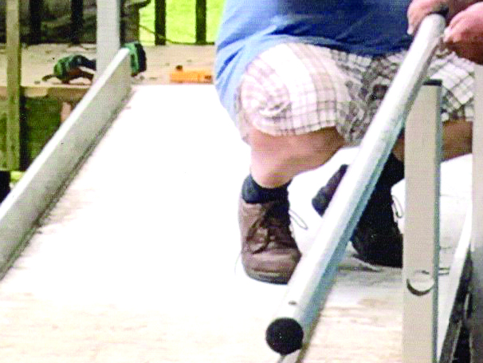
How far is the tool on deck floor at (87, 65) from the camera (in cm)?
1433.8
